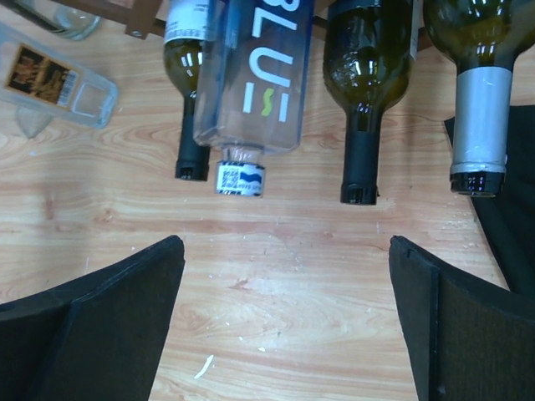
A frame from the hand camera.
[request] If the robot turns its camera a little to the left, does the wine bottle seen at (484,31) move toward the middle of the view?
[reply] no
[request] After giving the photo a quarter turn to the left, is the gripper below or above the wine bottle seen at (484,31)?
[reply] below
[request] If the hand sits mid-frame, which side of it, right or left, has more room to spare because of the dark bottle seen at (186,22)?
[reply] right
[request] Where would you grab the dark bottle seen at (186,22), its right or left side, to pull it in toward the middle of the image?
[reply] right
